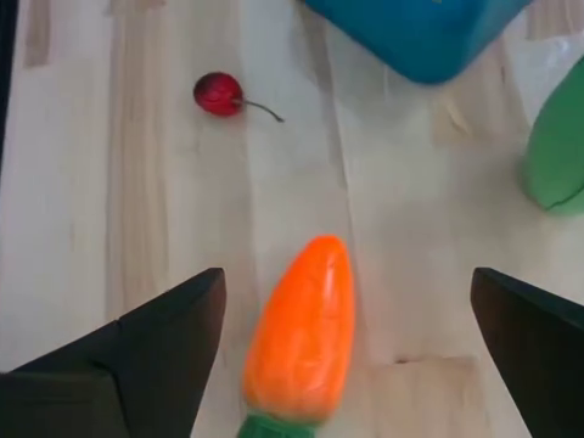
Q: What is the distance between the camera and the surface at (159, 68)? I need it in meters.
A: 0.223
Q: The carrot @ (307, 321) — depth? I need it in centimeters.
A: 14.2
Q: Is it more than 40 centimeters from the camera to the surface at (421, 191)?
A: No.
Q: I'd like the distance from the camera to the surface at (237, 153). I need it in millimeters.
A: 200
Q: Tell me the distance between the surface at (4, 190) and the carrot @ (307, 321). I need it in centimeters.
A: 18.7
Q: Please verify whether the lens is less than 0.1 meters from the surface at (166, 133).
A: No.
